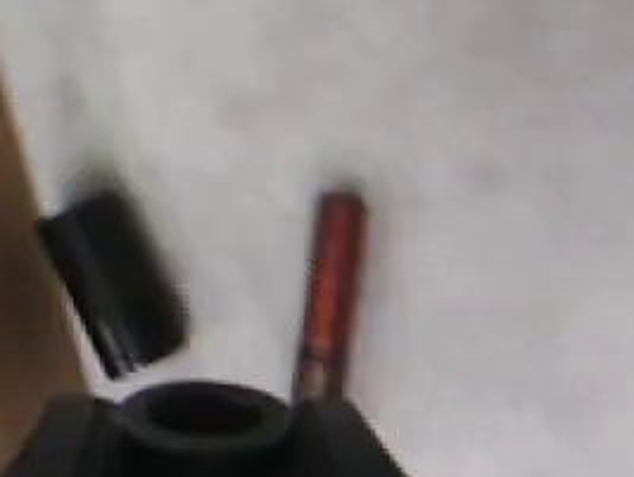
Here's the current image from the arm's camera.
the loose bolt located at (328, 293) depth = 21 centimetres
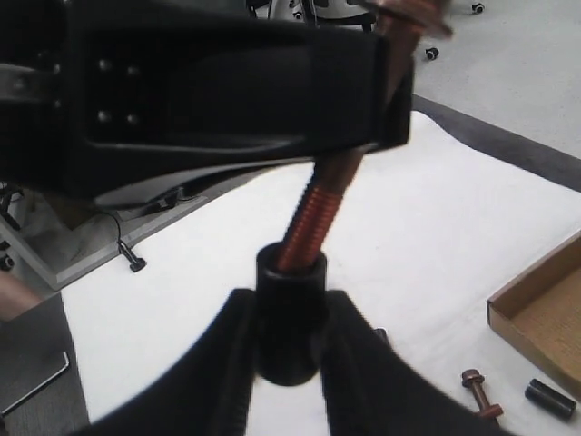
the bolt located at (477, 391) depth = 38 centimetres
